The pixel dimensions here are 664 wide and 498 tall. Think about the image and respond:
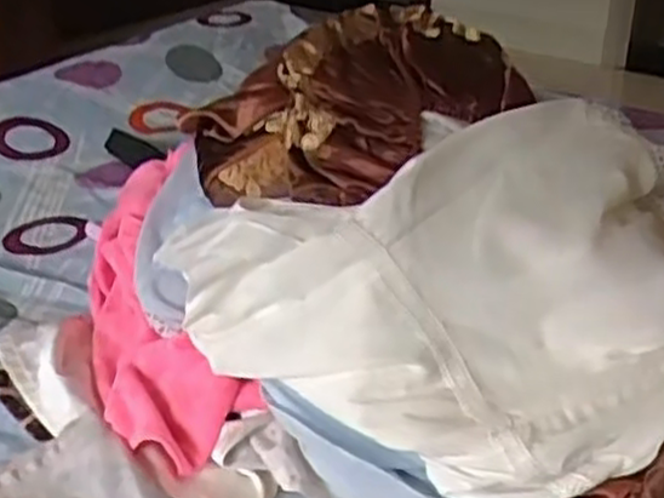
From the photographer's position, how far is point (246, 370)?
0.67 metres

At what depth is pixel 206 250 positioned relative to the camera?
0.67 meters

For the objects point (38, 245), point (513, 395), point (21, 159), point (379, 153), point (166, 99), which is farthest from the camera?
point (166, 99)

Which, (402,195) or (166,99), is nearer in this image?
(402,195)

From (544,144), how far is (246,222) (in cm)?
24.5

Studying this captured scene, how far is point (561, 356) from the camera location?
0.66m

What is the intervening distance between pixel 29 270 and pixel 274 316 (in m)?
0.38

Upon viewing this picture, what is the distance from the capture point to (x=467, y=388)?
0.63 m

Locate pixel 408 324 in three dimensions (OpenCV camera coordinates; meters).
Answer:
(0.054, 0.053, 0.636)

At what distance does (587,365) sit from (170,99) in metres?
0.80

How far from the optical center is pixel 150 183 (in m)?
0.85

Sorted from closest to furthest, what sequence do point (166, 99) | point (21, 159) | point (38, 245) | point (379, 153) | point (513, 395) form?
point (513, 395)
point (379, 153)
point (38, 245)
point (21, 159)
point (166, 99)

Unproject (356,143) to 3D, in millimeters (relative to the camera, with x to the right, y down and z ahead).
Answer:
(19, -82, 701)

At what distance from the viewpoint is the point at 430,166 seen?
0.66 meters

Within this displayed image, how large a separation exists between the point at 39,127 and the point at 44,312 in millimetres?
390

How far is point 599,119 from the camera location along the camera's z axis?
2.534 feet

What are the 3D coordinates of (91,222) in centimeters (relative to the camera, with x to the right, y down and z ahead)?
(-26.2, -2.9, 99.3)

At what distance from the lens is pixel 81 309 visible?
0.88 metres

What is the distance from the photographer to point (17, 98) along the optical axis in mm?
1238

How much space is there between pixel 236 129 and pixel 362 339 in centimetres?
23.0

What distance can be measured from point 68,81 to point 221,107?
54.9 cm
